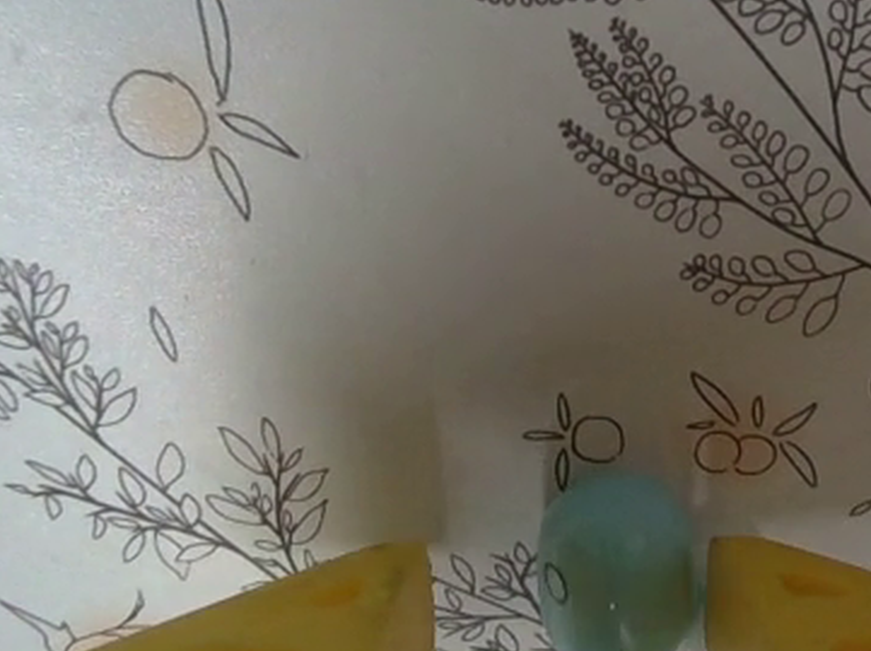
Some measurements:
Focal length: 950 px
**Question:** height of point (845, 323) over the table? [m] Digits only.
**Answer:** 0.000

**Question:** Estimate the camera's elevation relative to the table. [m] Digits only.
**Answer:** 0.082

